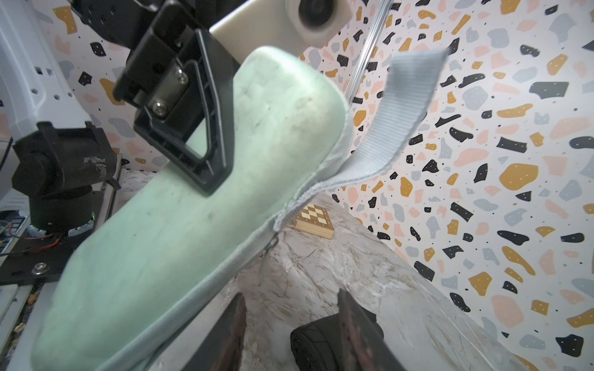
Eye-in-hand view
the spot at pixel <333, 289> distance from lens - 16.5 in.
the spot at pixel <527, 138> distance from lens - 19.0 in.
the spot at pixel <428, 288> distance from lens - 21.8 in.
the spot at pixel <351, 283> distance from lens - 17.8 in.
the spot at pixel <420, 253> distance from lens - 25.0 in.
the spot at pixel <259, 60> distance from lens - 4.0 in.
